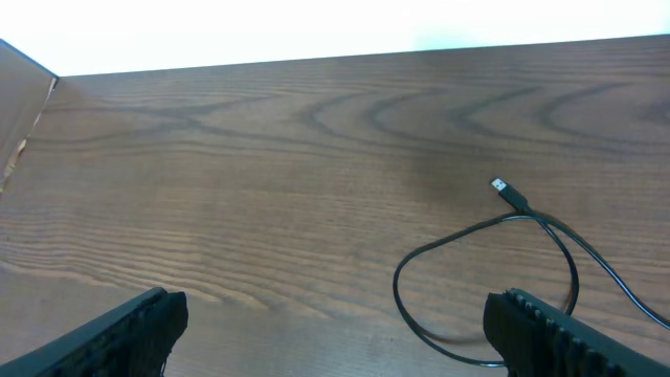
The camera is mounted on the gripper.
Pixel (164, 221) is how far from the camera?
(A) 284 millimeters
(B) 462 millimeters
B
Depth check: is pixel (420, 316) in front of pixel (9, 96) from the camera's point of view?
(A) Yes
(B) No
A
Is pixel (447, 60) less than 640 millimeters away from where the picture was taken?
(A) No
(B) Yes
B
What's the additional depth of pixel (186, 202) compared with pixel (567, 111)?
(A) 143 millimeters
(B) 441 millimeters
(C) 252 millimeters
(D) 82 millimeters
D
What's the distance to pixel (494, 182) from the camera position?
(A) 368 millimeters
(B) 633 millimeters
A
Find the real distance, not the image one, between pixel (567, 111) and pixel (494, 182).
(A) 123 millimeters
(B) 432 millimeters
(C) 230 millimeters
(D) 811 millimeters
A
Measure pixel (9, 96) to pixel (186, 202), straight line.
(A) 402 millimeters
(B) 245 millimeters
(C) 661 millimeters
(D) 1086 millimeters
A
